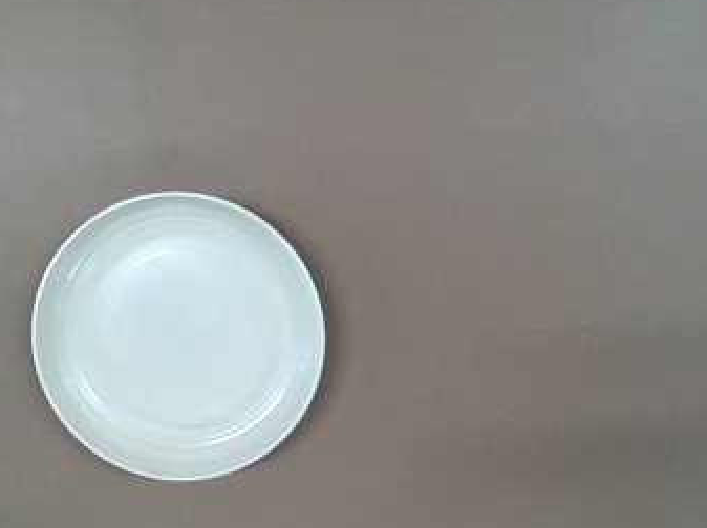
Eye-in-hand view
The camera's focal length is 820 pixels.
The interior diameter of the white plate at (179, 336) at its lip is 19 centimetres.
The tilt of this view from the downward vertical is 6°.
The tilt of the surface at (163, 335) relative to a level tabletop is 1°.
